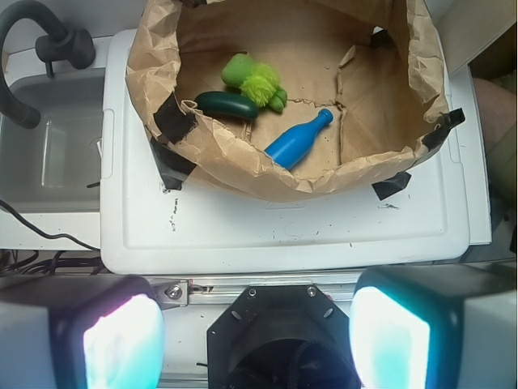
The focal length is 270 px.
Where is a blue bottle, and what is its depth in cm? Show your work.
Pixel: (296, 140)
Endpoints: (293, 127), (311, 147)
Size in the image = sqrt((311 - 293)^2 + (147 - 127)^2) = 27 px
Physical size ≈ 2.9 cm
Distance from the camera = focal length * physical size / size in the image = 270 * 2.9 / 27 = 29.0 cm
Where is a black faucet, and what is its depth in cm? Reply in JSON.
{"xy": [48, 49], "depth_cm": 29.2}
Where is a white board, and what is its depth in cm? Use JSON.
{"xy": [282, 228], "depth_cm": 28.4}
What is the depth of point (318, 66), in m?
0.30
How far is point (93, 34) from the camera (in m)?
0.32
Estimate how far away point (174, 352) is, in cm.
28.0
